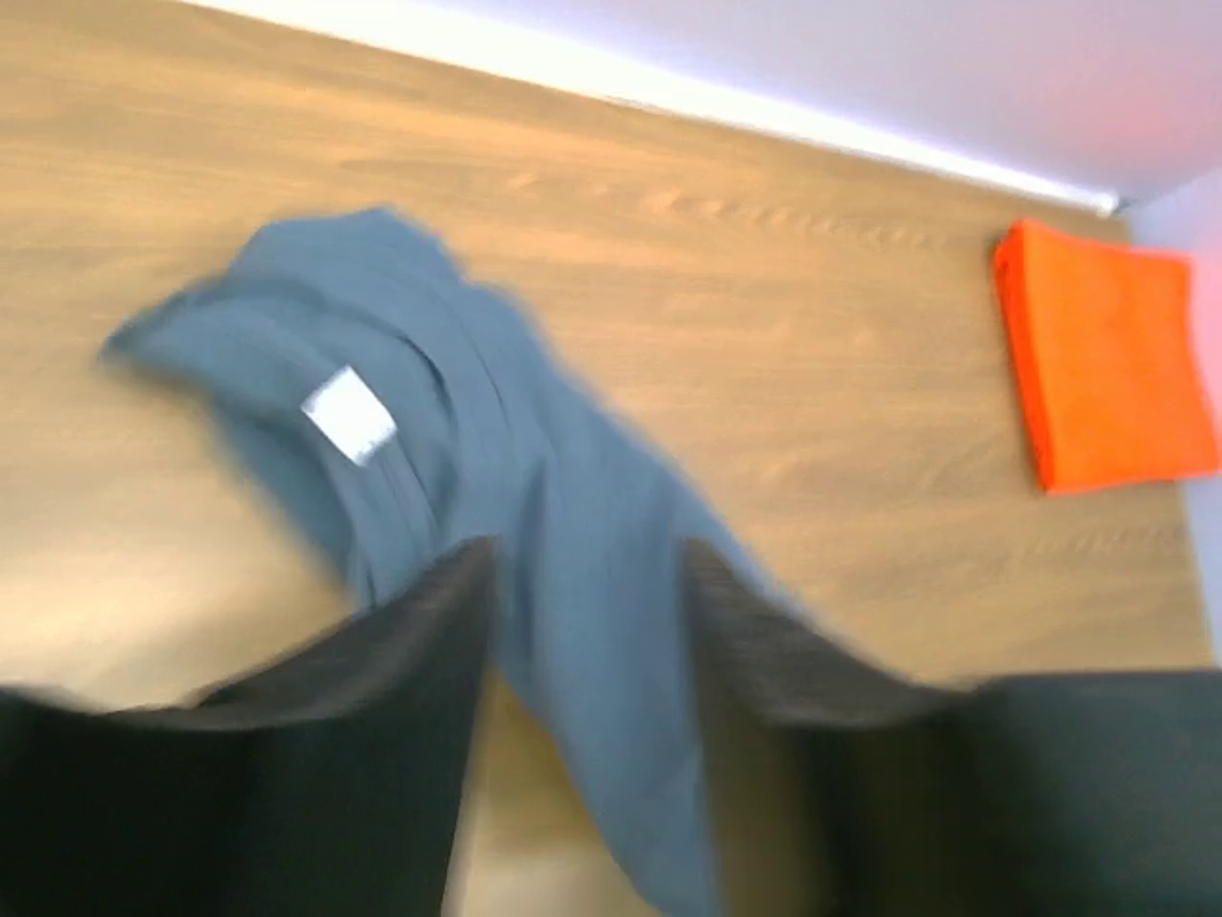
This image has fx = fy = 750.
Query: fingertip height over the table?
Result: The tool tip's height over the table is 22.5 cm.
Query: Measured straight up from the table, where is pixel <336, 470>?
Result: Measured up from the table, pixel <336, 470> is at 3.0 cm.
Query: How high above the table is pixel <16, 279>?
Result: Relative to the table, the height of pixel <16, 279> is 0.0 cm.
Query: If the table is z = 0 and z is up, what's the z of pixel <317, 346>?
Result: Pixel <317, 346> is 3.4 cm above the table.
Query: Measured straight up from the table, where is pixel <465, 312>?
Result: Relative to the table, the height of pixel <465, 312> is 2.9 cm.
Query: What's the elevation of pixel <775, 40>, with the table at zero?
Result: Relative to the table, the height of pixel <775, 40> is 5.0 cm.
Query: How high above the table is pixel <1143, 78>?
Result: Relative to the table, the height of pixel <1143, 78> is 11.0 cm.
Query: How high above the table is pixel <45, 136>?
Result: Measured up from the table, pixel <45, 136> is at 0.0 cm.
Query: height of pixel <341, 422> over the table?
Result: Measured up from the table, pixel <341, 422> is at 3.4 cm.
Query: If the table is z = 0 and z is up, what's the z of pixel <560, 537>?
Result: Pixel <560, 537> is 4.0 cm above the table.
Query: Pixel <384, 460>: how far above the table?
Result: Relative to the table, the height of pixel <384, 460> is 3.2 cm.
